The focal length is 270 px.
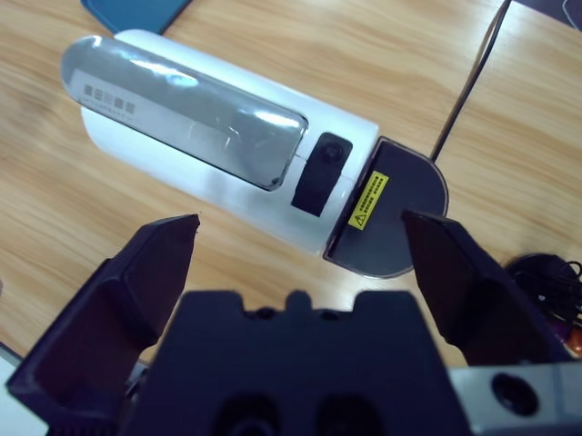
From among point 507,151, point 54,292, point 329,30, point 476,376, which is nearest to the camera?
point 476,376

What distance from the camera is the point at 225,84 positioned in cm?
16.8

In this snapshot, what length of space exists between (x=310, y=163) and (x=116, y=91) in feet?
0.43

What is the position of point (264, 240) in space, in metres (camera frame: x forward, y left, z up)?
(0.385, 0.048, -0.014)

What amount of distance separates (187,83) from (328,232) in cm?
12.7

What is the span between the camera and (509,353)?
66mm

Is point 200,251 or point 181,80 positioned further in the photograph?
point 200,251

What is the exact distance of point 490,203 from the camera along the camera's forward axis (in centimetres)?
35.4

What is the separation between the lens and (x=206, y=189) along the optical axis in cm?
18.4

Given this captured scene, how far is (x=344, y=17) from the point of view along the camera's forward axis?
0.38 m

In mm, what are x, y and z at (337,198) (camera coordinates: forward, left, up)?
(159, -23, 19)

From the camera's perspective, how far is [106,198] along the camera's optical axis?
0.41 metres

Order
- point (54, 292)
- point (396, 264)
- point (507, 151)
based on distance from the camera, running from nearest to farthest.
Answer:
point (396, 264) < point (507, 151) < point (54, 292)

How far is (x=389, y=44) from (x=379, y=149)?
262 mm

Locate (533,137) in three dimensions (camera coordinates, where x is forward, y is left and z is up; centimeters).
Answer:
(34.8, -30.9, 12.2)

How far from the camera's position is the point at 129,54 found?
6.69 inches

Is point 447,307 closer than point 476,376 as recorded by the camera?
No

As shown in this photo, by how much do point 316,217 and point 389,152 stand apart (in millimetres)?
88

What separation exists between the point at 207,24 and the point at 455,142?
392 millimetres

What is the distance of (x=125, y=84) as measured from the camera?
167 mm

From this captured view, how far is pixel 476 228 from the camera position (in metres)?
0.36

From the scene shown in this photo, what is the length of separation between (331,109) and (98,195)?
0.41 meters
